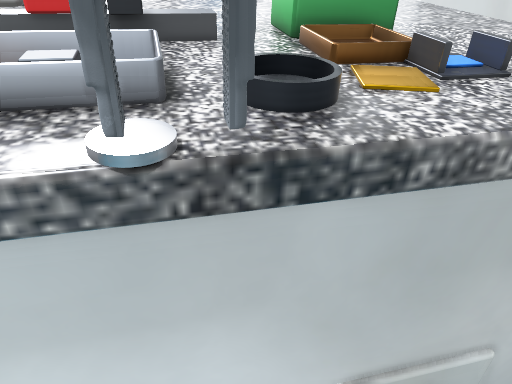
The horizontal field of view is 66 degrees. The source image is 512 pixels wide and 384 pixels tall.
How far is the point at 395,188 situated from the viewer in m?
0.369

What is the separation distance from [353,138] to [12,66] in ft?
1.011

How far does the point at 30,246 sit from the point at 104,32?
268 millimetres

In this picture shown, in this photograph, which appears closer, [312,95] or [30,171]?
[30,171]

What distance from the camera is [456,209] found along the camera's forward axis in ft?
1.632

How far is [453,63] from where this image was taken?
0.534m

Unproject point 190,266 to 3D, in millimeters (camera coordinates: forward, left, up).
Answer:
(437, 73, -83)

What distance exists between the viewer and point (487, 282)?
1.990 ft

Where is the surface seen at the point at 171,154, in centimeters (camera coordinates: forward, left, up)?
(30.7, 6.6, 2.9)

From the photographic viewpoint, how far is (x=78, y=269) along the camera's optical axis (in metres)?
0.401

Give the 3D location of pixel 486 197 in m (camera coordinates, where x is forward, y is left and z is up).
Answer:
(0.499, -0.295, -0.007)

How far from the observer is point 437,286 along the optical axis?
579mm

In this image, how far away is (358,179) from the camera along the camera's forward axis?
0.352 m

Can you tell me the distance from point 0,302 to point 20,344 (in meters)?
0.068

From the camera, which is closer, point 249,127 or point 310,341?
point 249,127

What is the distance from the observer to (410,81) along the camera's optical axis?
1.552 feet

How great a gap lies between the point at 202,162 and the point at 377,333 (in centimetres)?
45.0

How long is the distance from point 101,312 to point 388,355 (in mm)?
467

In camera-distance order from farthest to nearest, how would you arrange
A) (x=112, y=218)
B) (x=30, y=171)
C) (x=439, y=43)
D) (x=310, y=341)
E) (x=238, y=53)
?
1. (x=310, y=341)
2. (x=439, y=43)
3. (x=112, y=218)
4. (x=30, y=171)
5. (x=238, y=53)

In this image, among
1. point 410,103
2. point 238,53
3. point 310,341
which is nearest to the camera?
point 238,53

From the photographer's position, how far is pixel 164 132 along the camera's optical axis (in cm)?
31.7

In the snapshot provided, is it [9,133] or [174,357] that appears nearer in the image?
[9,133]

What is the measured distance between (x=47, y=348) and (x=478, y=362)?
71.2cm
